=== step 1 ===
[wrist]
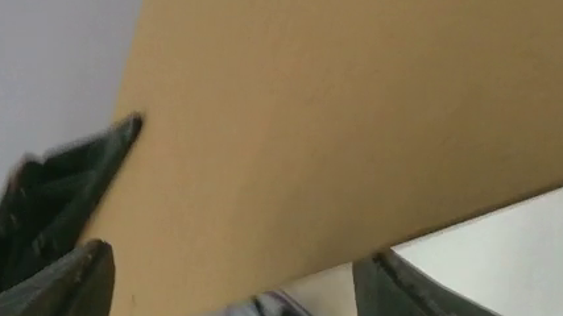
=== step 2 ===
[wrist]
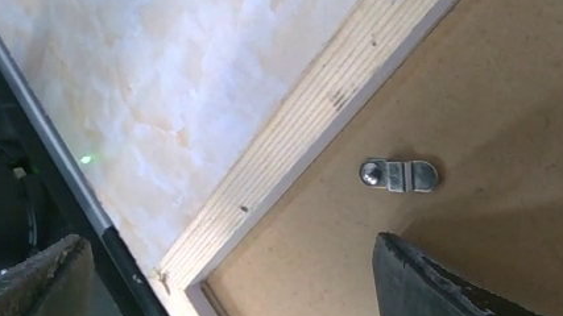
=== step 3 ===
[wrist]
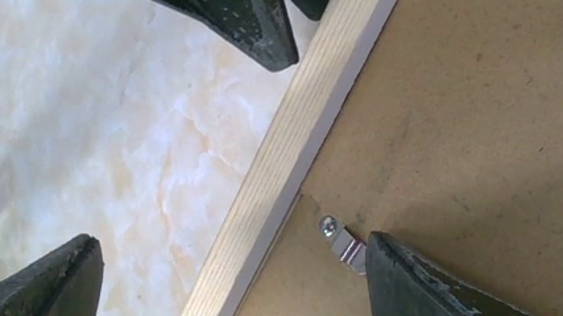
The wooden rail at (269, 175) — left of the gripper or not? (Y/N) N.
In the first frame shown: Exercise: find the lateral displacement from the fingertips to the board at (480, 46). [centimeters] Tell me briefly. Best guess: 5.7 centimetres right.
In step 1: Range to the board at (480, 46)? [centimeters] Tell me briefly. About 13.0 centimetres from the camera.
